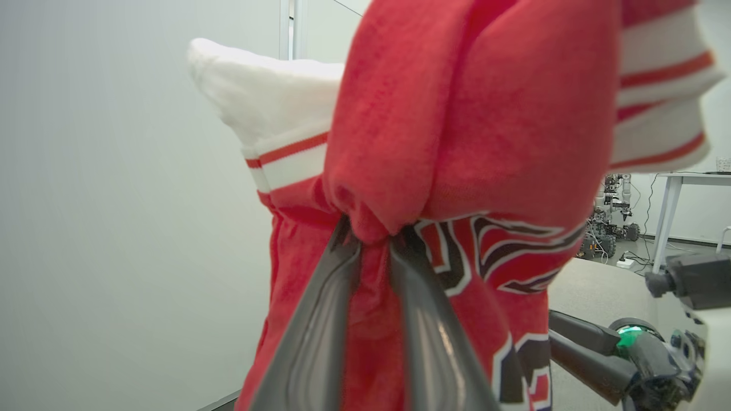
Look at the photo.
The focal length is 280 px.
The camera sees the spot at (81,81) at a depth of 470 mm.
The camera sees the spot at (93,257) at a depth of 507 mm.
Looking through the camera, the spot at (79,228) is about 489 mm away.
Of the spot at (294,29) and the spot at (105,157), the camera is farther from the spot at (294,29).
